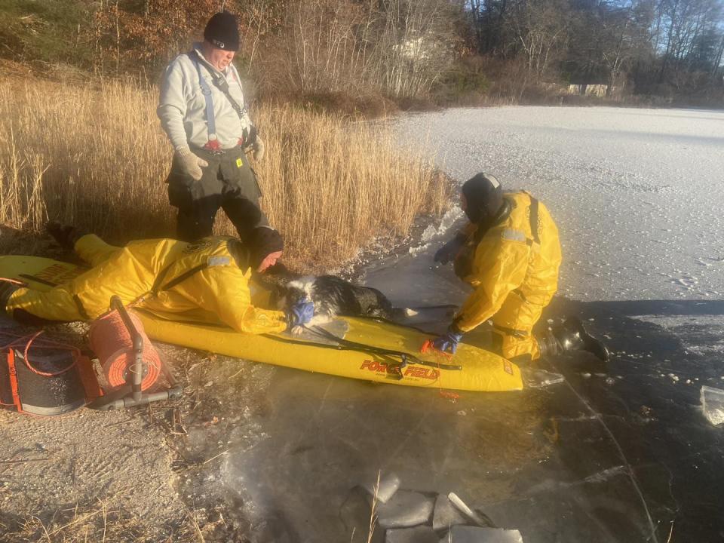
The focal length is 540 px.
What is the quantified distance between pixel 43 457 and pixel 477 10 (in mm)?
36057

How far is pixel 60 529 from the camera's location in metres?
2.16

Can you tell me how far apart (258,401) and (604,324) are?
9.15 feet

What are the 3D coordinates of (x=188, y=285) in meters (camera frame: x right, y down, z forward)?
(-1.06, 0.08, 3.29)

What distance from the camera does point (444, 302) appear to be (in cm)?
462

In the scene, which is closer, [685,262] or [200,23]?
[685,262]

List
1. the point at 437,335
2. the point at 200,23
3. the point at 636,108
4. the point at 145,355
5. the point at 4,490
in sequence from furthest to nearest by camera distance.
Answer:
the point at 636,108 > the point at 200,23 > the point at 437,335 > the point at 145,355 > the point at 4,490

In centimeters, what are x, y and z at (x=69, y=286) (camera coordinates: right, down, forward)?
(-179, 9, 330)

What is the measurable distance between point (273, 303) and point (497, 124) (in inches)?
474

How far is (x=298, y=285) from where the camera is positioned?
3.81 metres

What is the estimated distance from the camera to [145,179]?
4949 millimetres

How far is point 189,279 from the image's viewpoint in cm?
326

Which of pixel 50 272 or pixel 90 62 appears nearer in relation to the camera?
pixel 50 272

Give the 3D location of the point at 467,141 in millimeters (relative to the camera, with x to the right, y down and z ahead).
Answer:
(2194, -2714, 11281)

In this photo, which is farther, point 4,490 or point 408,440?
point 408,440

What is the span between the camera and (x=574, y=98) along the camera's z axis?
2464 centimetres

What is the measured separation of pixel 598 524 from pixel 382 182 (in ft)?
13.8

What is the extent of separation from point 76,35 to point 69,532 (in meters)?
15.4

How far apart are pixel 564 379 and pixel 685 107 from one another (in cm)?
2633

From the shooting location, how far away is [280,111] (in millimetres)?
8133

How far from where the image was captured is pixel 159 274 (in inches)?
131

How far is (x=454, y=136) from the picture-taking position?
38.9 ft

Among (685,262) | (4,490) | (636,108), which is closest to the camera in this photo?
(4,490)
